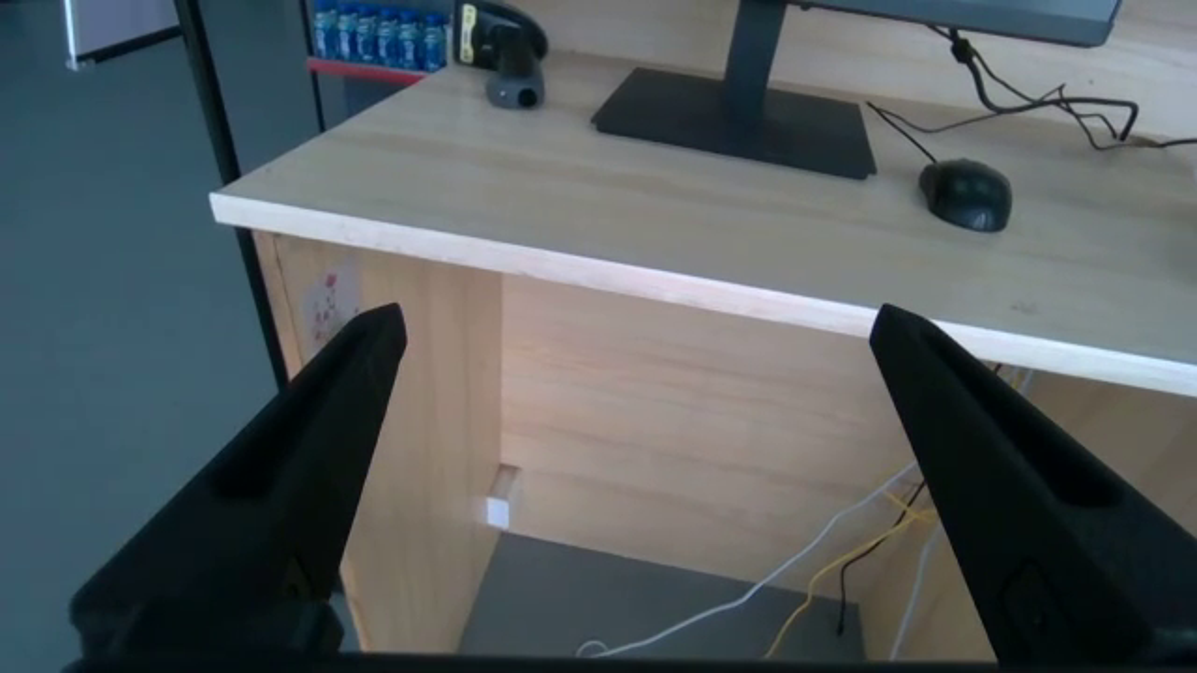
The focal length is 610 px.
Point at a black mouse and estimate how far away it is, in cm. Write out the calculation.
Pixel: (966, 187)
Edges: (921, 180), (1010, 207)
Span in the image = √((1010 - 921)² + (207 - 180)²) = 93 px
True span ≈ 6.5 cm
Distance = focal length · true span / span in the image = 610 · 6.5 / 93 = 42.6 cm
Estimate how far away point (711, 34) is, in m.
0.705
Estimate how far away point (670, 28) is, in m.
0.706
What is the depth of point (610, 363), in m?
0.979
